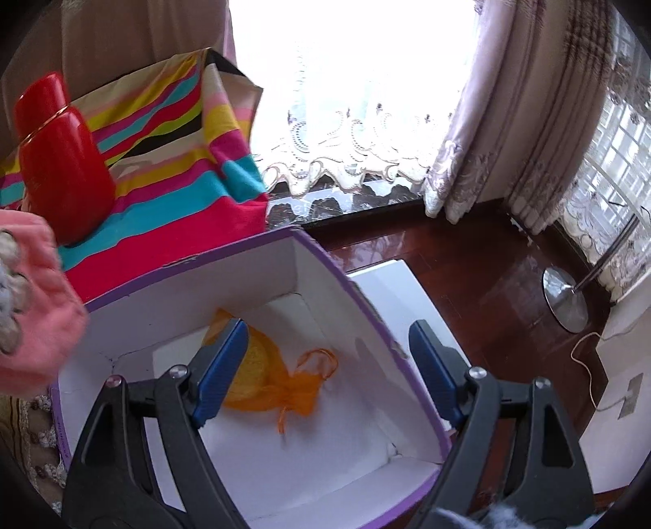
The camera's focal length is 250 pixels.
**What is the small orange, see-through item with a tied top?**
It is a small drawstring pouch.

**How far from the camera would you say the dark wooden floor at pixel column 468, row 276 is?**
Roughly 1.057 m.

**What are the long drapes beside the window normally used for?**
Blocking light and giving privacy

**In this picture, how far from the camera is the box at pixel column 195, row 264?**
It's 0.199 m away.

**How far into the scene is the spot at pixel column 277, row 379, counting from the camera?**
It's roughly 0.223 m from the lens.

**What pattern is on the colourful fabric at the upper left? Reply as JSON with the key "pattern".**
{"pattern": "stripes"}

